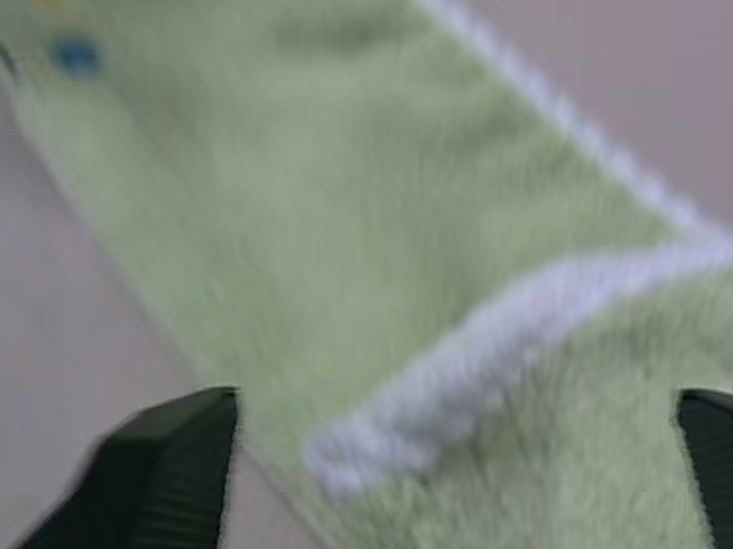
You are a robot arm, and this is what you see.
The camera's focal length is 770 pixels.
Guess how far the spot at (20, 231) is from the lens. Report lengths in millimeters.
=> approx. 175 millimeters
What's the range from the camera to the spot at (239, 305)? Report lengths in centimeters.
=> approx. 16.6 centimeters
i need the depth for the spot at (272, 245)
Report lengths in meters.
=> approx. 0.177 meters
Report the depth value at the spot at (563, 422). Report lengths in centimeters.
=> approx. 14.3 centimeters
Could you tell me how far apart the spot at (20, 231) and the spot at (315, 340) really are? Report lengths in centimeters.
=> approx. 7.3 centimeters
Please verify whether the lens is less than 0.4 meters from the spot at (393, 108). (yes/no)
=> yes
